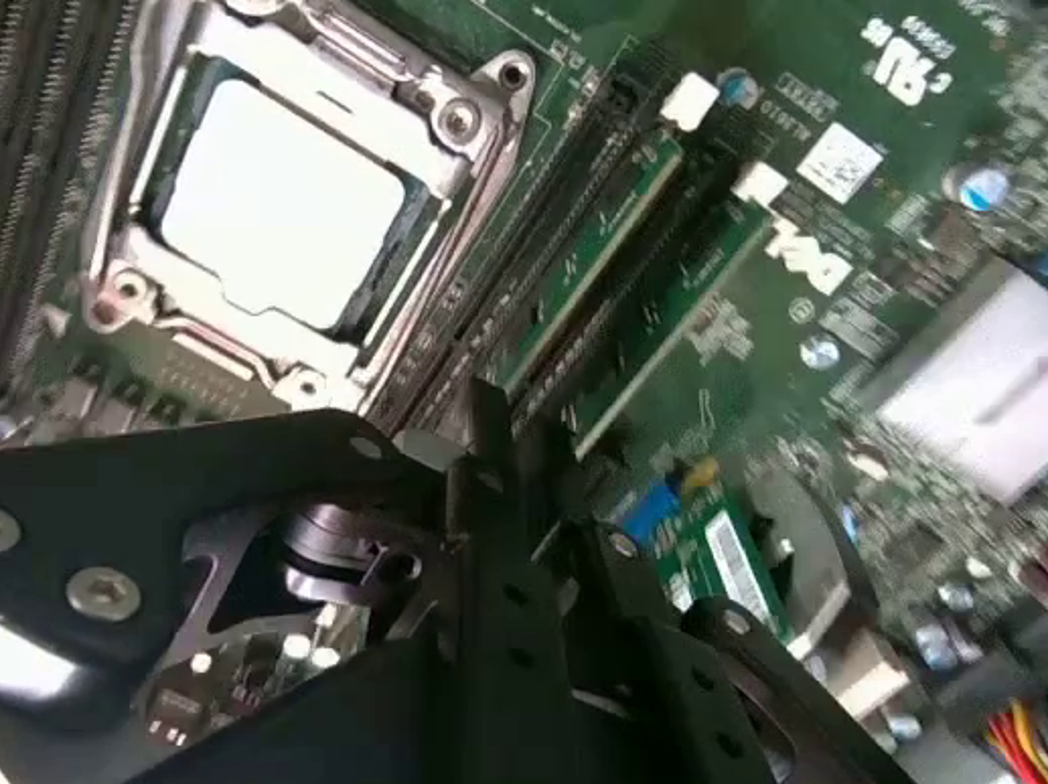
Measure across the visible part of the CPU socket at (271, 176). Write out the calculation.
Actual size ≈ 7.2 cm
Opposite edges: (144, 126), (465, 252)
Size in pixels = √((465 - 144)² + (252 - 126)²) = 345 px
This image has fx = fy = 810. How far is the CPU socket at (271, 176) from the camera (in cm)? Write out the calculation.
Depth = focal length · actual size / size in pixels = 810 · 7.2 / 345 = 16.9 cm
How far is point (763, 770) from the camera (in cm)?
8.4
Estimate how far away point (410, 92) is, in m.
0.159
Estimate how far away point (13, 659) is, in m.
0.068
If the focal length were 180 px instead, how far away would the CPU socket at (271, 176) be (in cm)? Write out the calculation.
Depth = focal length · actual size / size in pixels = 180 · 7.2 / 345 = 3.8 cm
